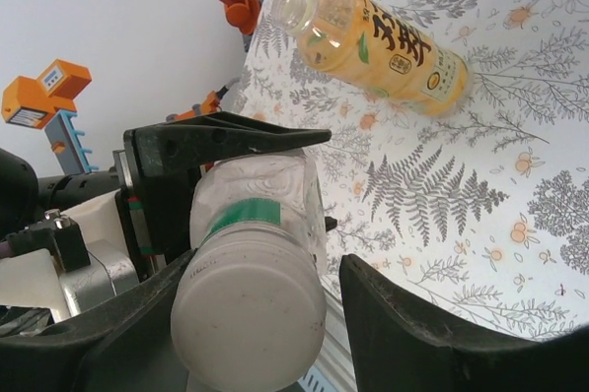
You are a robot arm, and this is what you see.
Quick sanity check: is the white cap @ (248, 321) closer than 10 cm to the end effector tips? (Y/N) Y
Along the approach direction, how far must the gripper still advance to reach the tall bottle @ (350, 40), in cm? 18.4 cm
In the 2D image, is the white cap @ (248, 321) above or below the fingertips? below
